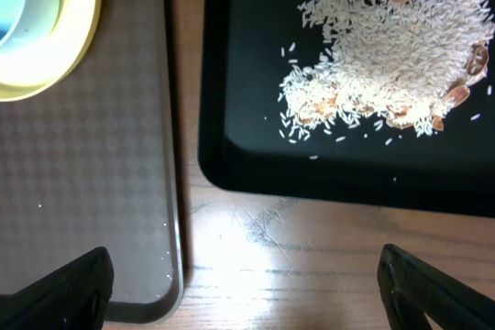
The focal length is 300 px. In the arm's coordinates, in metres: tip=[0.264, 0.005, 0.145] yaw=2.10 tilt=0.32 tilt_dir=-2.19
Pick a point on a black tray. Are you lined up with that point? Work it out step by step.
Black tray: at (460, 170)
Spot straight below the gripper: (264, 185)
Gap right in the picture ≈ 0.149 m
Gap up in the picture ≈ 0.013 m
Picture right, in the arm's axes = (cos(yaw), sin(yaw)) = (cos(2.10), sin(2.10)) = (-0.505, 0.863)
Picture up, in the arm's axes = (-sin(yaw), cos(yaw)) = (-0.863, -0.505)
Move = gap right × picture right + gap up × picture up = 0.149 × (-0.505, 0.863) + 0.013 × (-0.863, -0.505) = (-0.086, 0.122) m
Target = tip + move = (0.264, 0.005) + (-0.086, 0.122) = (0.178, 0.127) m
Length of the move = √((-0.086)² + 0.122²) = 0.149 m
Lined up (within 0.02 m)? 0.149 ≥ 0.02, so no
